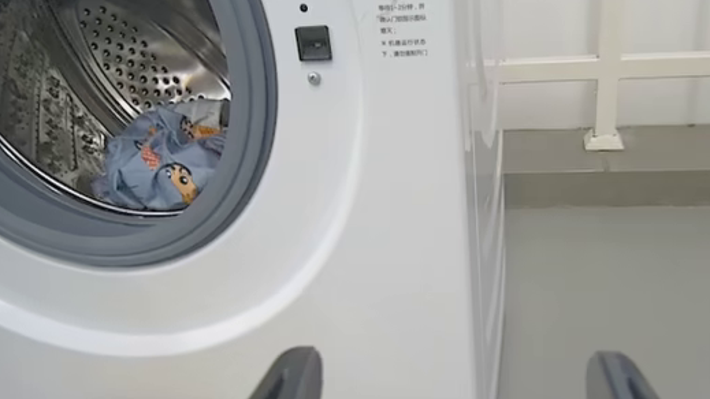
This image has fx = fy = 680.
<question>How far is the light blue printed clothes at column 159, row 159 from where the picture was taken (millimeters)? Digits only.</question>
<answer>600</answer>
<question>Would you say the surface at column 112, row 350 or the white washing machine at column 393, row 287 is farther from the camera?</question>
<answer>surface at column 112, row 350</answer>
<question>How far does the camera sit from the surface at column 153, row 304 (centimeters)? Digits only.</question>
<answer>56.3</answer>
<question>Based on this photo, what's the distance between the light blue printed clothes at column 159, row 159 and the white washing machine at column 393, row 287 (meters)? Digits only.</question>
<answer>0.247</answer>
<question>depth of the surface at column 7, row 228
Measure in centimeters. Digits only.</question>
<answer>56.2</answer>
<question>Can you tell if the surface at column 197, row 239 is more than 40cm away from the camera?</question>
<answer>Yes</answer>
